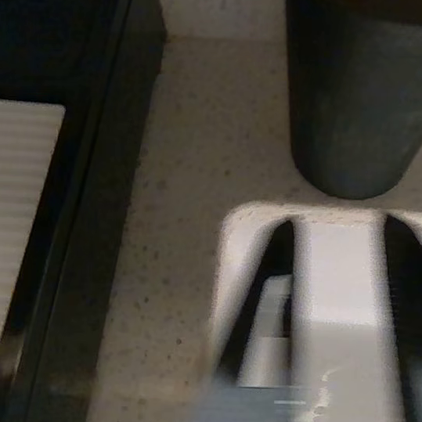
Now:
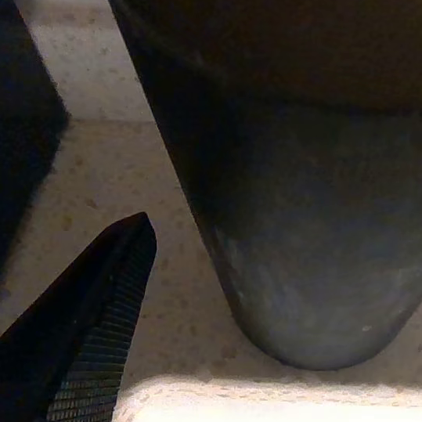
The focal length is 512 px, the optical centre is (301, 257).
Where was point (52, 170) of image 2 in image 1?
[161, 72]
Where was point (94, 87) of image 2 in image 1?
[189, 11]
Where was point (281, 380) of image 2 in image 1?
[327, 205]
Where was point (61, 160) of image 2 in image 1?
[167, 64]
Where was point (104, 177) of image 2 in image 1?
[198, 77]
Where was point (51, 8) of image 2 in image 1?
out of view
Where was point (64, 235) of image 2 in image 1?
[177, 115]
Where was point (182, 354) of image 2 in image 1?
[264, 189]
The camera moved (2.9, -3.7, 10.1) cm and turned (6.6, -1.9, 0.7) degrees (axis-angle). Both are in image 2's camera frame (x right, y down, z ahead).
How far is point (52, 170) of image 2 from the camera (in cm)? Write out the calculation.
Same point in image 1: (161, 72)
Lens distortion: small
With the camera's turn undone = (161, 72) rotated by (-6.6, 1.9, -0.7) degrees = (182, 139)
Disparity in x = 182 - 52 = 130 px
Pixels from centre = 182 - 301 = -119 px
Depth = (focal length * move right - pixels from centre * move ahead) / disparity = (512 * 2.9 - (-119) * 10.1) / 130 = (1484.8 - (-1201.9)) / 130 = 2686.7 / 130 = 20.7 cm
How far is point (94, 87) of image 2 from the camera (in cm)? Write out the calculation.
Same point in image 1: (189, 11)
Lens distortion: small
With the camera's turn undone = (189, 11) rotated by (-6.6, 1.9, -0.7) degrees = (209, 83)
Disparity in x = 209 - 94 = 115 px
Pixels from centre = 209 - 301 = -92 px
Depth = (focal length * move right - pixels from centre * move ahead) / disparity = (512 * 2.9 - (-92) * 10.1) / 115 = (1484.8 - (-929.2)) / 115 = 2414 / 115 = 21.0 cm
